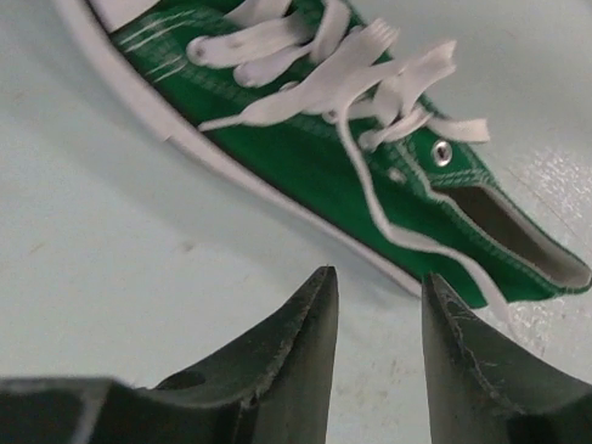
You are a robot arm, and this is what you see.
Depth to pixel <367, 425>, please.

~26.9 cm

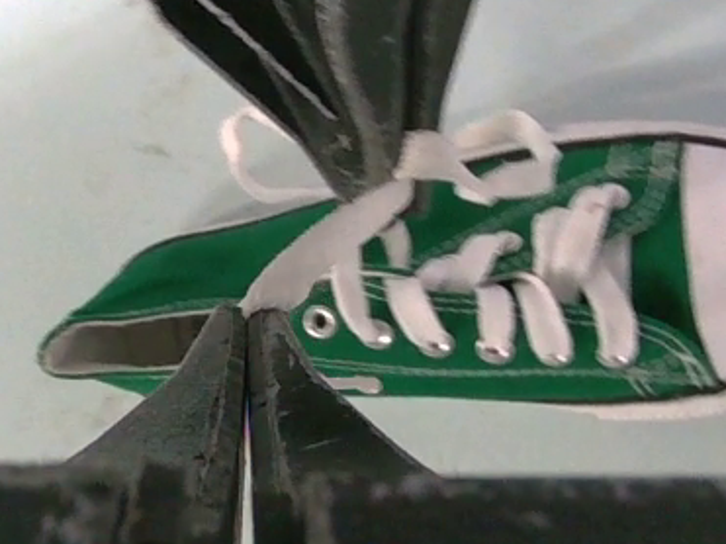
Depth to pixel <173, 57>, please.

~34.9 cm

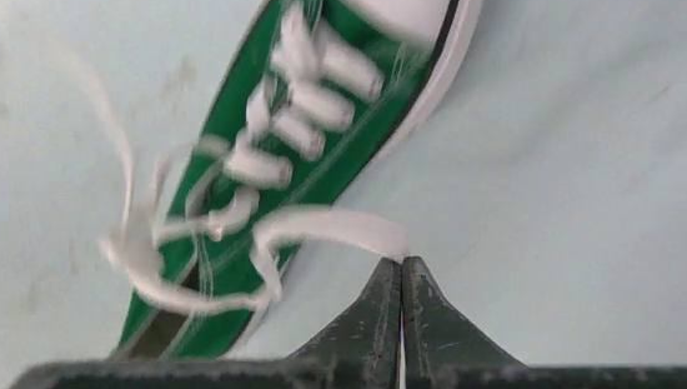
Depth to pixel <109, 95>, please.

~31.3 cm

